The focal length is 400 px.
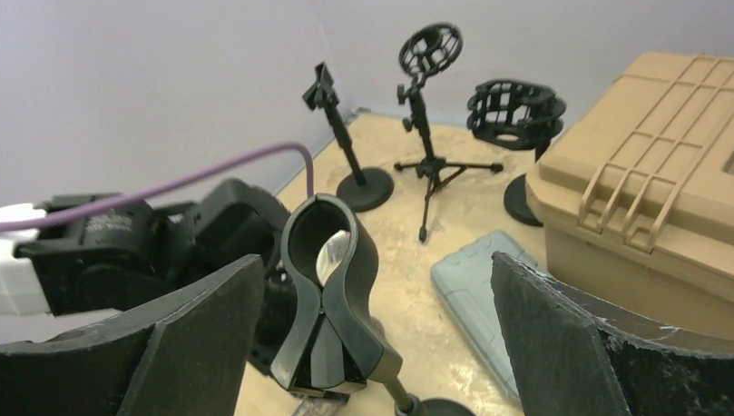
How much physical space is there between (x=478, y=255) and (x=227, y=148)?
0.53 metres

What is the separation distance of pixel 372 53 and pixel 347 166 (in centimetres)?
24.9

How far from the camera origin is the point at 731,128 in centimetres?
30.6

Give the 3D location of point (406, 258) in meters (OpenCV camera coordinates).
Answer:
(0.061, 0.076, 0.597)

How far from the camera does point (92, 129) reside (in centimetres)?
60.3

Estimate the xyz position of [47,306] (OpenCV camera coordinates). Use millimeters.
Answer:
(-211, 65, 263)

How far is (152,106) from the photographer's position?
2.161 feet

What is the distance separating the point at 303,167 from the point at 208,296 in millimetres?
791

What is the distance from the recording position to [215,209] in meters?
0.29

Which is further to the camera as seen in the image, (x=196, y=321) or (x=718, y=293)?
(x=718, y=293)

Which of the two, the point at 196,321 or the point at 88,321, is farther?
the point at 88,321

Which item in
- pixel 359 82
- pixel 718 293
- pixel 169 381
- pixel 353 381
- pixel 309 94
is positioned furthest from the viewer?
pixel 359 82

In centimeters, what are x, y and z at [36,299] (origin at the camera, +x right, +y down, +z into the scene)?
(-21.4, 5.9, 25.8)

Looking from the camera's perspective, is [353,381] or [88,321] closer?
[353,381]

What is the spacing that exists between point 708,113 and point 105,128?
29.65 inches

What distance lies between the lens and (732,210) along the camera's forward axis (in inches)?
10.27

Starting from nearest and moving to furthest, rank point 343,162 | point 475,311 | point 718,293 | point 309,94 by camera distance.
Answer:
point 718,293
point 475,311
point 309,94
point 343,162

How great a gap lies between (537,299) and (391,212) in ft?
1.88

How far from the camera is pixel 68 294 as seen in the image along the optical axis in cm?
26.2

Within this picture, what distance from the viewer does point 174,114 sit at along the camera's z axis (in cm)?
68.6

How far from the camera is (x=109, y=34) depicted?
59.0cm

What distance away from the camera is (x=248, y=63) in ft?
2.51

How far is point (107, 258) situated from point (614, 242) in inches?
15.05
